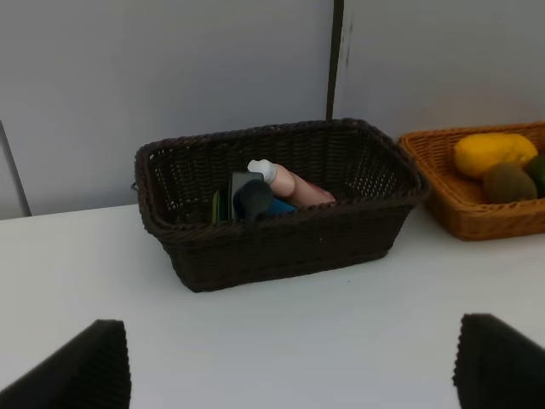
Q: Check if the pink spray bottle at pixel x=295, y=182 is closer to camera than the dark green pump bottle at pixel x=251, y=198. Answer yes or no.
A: No
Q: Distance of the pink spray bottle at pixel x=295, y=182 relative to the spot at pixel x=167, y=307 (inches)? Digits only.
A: 7.9
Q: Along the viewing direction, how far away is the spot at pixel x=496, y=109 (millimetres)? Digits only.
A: 758
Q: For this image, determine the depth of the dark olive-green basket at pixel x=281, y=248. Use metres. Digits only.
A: 0.541
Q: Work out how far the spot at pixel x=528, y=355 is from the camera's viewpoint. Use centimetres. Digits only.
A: 9.3
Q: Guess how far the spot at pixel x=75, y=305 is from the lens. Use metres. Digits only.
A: 0.554
